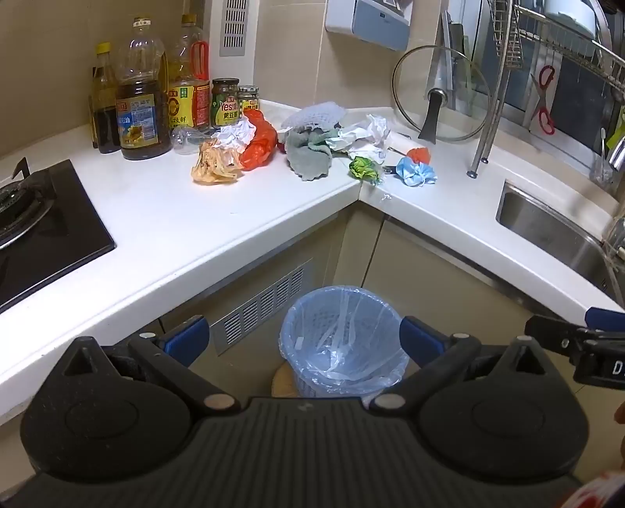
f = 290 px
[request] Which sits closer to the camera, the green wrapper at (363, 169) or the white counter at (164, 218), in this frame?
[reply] The white counter.
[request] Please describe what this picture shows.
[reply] The picture shows a kitchen corner in which crumpled items lie on a white counter above a lined bin, with black gripper parts in the foreground.
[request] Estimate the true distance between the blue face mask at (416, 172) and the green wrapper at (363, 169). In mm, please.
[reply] About 104 millimeters.
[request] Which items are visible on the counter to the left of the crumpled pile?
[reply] Bottles, jars and a black cooktop
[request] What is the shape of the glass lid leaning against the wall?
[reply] Round
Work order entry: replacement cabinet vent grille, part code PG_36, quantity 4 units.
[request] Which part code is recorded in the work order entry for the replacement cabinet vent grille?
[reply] The recorded part code is PG_36.
